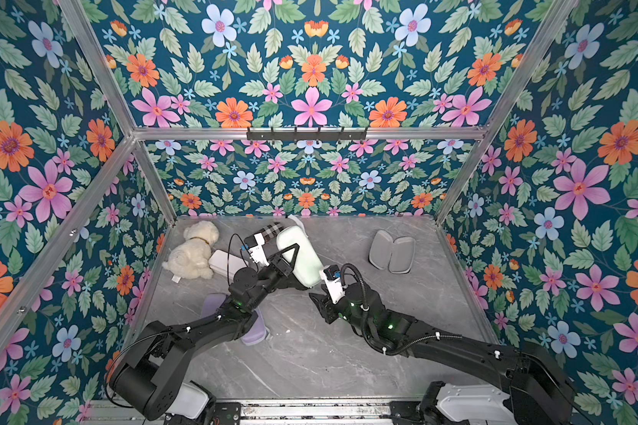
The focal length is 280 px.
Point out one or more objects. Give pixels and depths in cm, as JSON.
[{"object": "black hook rail", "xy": [296, 135], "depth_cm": 94.8}, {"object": "open beige case", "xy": [397, 255], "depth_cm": 109.8}, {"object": "white plush dog toy", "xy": [188, 258], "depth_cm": 98.1}]
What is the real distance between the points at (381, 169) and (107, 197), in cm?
95.5
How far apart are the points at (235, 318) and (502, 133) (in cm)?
100.4
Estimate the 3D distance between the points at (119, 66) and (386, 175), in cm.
95.0
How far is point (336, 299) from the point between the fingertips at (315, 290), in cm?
10.4
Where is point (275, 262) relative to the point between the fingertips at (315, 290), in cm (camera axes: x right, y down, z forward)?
-10.8, -8.5, -9.5
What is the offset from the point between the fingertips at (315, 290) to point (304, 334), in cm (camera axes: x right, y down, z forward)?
-2.6, 16.0, 10.8
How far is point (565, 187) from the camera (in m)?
0.705
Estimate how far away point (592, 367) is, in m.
0.645
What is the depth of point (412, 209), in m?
1.244
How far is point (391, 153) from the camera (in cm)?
103.2
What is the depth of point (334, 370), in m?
0.837
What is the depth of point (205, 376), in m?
0.827
